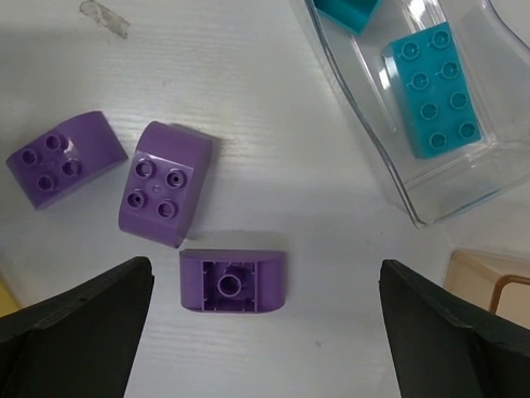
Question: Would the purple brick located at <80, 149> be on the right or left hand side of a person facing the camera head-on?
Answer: Right.

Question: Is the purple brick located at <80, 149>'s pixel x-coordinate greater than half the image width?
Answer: No.

